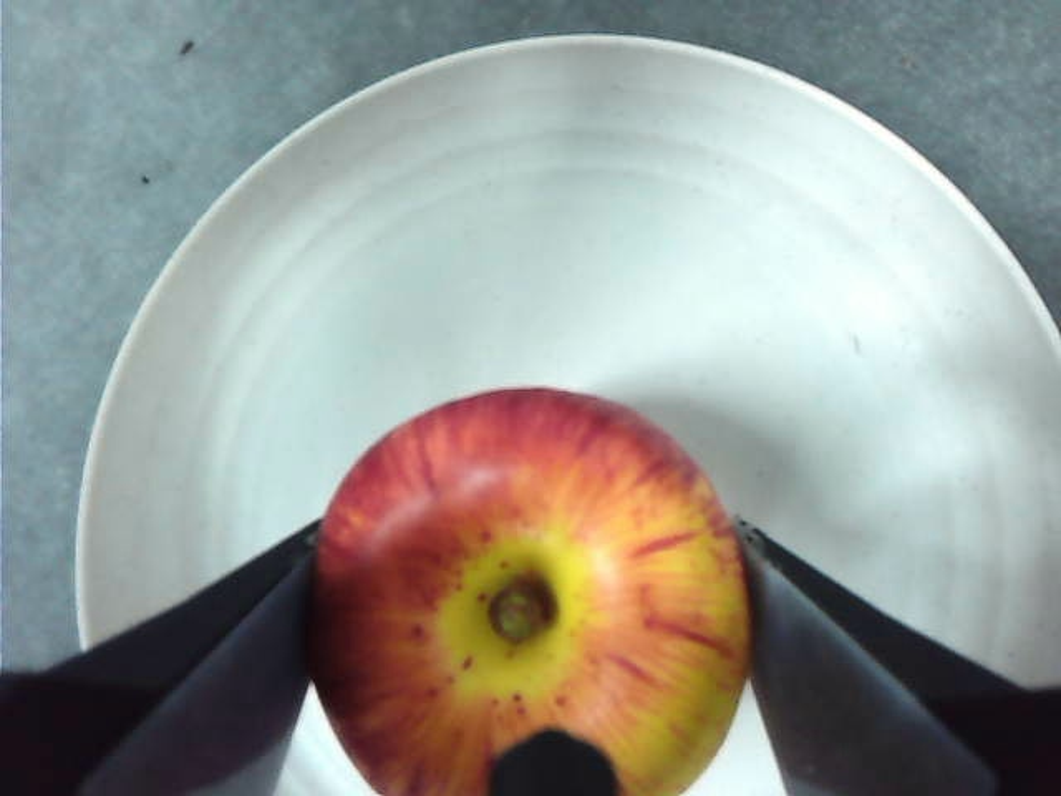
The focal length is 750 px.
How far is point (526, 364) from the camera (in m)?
0.170
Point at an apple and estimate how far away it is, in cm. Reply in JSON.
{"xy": [528, 572], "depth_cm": 10.4}
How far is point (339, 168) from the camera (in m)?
0.169
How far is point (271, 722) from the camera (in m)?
0.104
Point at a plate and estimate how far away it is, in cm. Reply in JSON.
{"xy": [660, 228], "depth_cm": 16.5}
